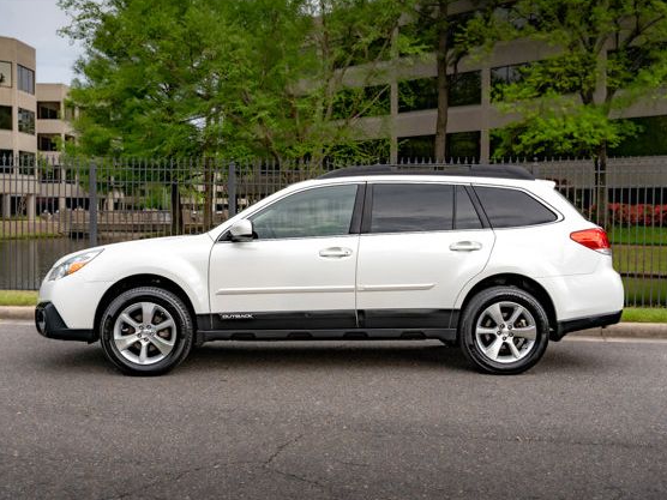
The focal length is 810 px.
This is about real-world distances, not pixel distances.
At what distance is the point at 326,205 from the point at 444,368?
189cm

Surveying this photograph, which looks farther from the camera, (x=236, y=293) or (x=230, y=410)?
(x=236, y=293)

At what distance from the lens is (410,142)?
164ft

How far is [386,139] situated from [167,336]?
2340cm

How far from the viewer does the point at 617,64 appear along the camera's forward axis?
26501mm

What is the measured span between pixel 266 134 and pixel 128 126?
20.6 feet

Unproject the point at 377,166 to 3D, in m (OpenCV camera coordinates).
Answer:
(0.43, -0.82, 7.88)

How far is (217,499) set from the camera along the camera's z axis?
4034 mm

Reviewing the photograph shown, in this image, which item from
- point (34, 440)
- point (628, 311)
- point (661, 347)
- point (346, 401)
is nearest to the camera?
point (34, 440)

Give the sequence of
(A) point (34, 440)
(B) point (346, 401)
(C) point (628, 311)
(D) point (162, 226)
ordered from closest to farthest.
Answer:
(A) point (34, 440) < (B) point (346, 401) < (C) point (628, 311) < (D) point (162, 226)

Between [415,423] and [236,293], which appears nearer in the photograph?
[415,423]

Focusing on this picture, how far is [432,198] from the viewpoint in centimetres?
759

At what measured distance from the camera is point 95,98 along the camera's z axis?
29364 mm

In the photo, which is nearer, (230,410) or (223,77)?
(230,410)

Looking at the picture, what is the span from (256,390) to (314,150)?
1945 cm

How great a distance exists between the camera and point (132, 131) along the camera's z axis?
28147 millimetres

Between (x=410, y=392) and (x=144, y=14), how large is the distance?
21.5 meters

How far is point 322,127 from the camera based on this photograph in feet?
85.3

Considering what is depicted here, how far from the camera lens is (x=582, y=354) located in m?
8.47

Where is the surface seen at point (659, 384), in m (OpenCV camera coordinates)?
(2.81, 1.16, 7.02)

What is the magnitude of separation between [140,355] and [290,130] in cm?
1971

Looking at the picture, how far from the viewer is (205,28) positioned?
22.7 m

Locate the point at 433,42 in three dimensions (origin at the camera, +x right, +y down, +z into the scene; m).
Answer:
(4.62, -9.58, 37.39)
